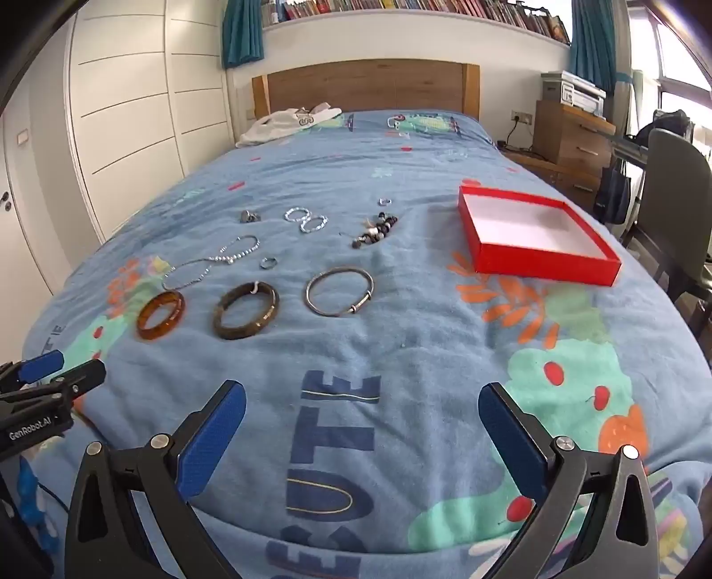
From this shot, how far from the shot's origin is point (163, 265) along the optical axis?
34.8 centimetres

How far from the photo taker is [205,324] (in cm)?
25.8

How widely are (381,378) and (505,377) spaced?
9.8cm

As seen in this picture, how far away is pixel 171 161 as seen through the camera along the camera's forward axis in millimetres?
1145

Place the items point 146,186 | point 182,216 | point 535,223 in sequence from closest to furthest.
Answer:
point 535,223 < point 182,216 < point 146,186

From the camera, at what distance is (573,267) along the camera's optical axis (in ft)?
0.800

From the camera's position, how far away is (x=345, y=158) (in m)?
0.696

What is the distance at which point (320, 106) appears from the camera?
1274 millimetres

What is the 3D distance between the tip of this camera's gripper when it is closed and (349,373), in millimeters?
80

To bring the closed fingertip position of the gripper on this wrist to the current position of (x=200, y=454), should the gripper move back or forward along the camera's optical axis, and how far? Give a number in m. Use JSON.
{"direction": "back", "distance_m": 0.065}

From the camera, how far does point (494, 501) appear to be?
0.425 feet

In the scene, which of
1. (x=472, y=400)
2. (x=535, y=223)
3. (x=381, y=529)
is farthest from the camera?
(x=535, y=223)

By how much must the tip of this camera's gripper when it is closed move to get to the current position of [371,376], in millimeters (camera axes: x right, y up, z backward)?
(6, -19, -75)

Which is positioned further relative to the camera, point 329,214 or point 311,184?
point 311,184

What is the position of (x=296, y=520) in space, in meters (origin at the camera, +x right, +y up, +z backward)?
(-0.044, -0.143, -0.135)

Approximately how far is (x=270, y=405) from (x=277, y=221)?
1.013ft

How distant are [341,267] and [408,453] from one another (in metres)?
0.204

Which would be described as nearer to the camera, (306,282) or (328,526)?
(328,526)

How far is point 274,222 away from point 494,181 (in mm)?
507

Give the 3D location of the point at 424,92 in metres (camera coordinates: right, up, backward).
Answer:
(0.408, 1.380, -1.373)

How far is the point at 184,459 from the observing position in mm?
55

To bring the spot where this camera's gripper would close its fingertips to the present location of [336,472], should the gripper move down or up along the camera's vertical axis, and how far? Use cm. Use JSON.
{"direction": "down", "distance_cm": 7.5}

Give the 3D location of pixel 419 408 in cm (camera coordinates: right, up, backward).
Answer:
(4.0, -7.3, -18.1)

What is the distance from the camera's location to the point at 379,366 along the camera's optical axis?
21.0cm

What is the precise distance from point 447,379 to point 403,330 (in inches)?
2.34

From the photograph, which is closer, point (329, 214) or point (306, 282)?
point (306, 282)

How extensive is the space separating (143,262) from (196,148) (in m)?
1.520
